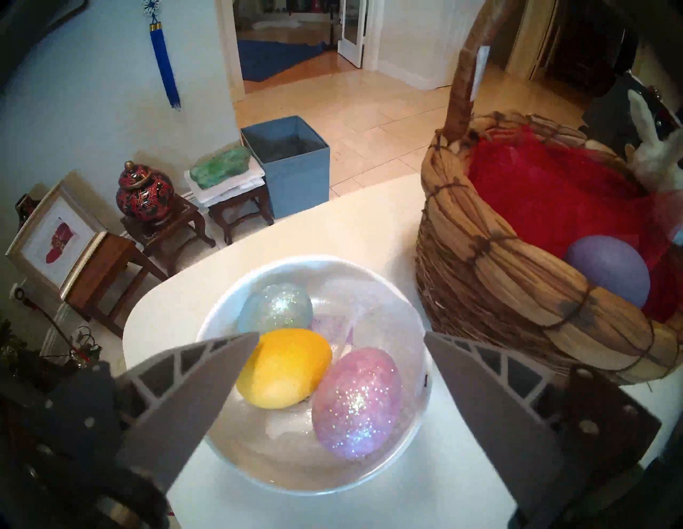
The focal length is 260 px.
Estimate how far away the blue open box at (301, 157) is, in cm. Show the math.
Actual size ≈ 31.8 cm
Edges: (265, 173), (329, 146)
Size in pixels = √((329 − 265)² + (173 − 146)²) = 69 px
Depth = focal length × actual size / size in pixels = 260 × 31.8 / 69 = 119.8 cm
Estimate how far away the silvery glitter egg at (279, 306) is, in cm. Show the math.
Actual size ≈ 4.6 cm
Edges: (240, 310), (311, 303)
Size in pixels = √((311 − 240)² + (310 − 303)²) = 71 px
Depth = focal length × actual size / size in pixels = 260 × 4.6 / 71 = 16.8 cm
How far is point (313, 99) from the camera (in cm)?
223.5
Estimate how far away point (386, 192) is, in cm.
30.6
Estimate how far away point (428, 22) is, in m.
2.059
